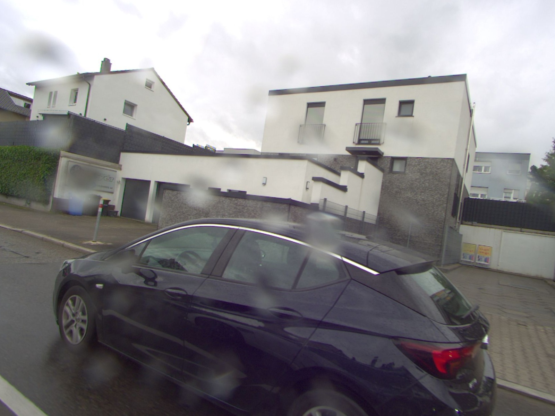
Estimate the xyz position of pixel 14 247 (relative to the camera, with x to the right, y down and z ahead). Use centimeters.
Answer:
(-611, 88, 818)

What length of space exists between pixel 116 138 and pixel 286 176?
435 inches

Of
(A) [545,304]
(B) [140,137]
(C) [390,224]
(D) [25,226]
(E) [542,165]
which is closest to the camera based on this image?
(A) [545,304]

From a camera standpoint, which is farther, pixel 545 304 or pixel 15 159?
pixel 15 159

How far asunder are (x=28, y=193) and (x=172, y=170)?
751 cm

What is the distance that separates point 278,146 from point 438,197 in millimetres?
9213

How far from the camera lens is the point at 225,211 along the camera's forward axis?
1100cm

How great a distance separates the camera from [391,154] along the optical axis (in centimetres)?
1633

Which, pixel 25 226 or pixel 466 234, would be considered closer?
pixel 25 226

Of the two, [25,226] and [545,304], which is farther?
[25,226]

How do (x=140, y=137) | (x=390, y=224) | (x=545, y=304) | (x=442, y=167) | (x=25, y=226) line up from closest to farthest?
1. (x=545, y=304)
2. (x=25, y=226)
3. (x=442, y=167)
4. (x=390, y=224)
5. (x=140, y=137)

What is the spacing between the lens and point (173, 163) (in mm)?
17176

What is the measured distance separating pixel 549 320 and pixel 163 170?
53.1 ft

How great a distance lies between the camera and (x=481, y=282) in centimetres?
1269

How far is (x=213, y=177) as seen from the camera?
1567 cm

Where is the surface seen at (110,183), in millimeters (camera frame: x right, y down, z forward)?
(-9028, -1267, 18967)

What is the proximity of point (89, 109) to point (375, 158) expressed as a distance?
817 inches

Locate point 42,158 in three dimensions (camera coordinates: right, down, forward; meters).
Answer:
(-11.63, -2.35, 17.46)

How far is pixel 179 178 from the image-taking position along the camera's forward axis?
664 inches

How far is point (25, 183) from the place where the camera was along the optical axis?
709 inches

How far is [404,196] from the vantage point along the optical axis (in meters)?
15.8

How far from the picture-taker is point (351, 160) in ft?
57.3

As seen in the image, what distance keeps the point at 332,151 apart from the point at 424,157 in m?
4.59
